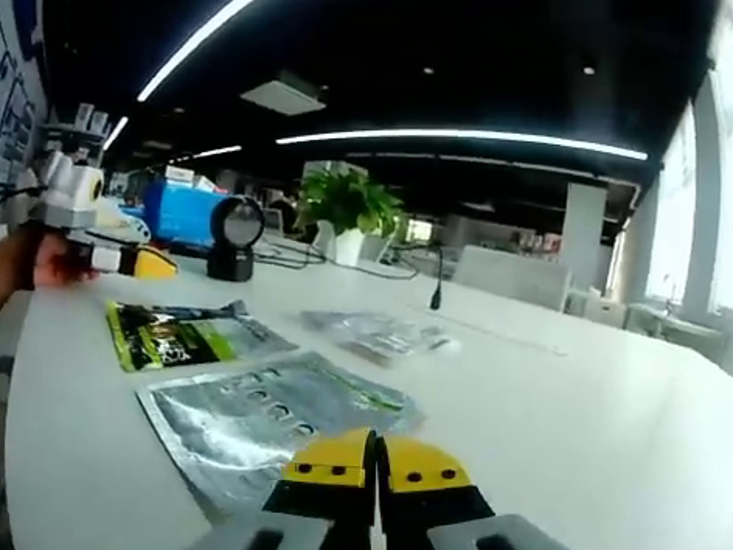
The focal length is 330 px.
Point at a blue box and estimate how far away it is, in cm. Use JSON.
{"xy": [176, 210], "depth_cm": 68.0}
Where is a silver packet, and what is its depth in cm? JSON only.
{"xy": [232, 426], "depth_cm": 14.6}
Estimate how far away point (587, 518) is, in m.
0.10
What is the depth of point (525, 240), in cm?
515.8
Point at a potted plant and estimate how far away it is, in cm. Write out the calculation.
Pixel: (351, 205)
Endpoints: (312, 174), (368, 233)
Apparent size = √((368 − 312)² + (233 − 174)²) = 81 px
True size ≈ 26.1 cm
Distance from the camera = focal length × true size / apparent size = 330 × 26.1 / 81 = 106.3 cm
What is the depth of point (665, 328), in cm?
113.9
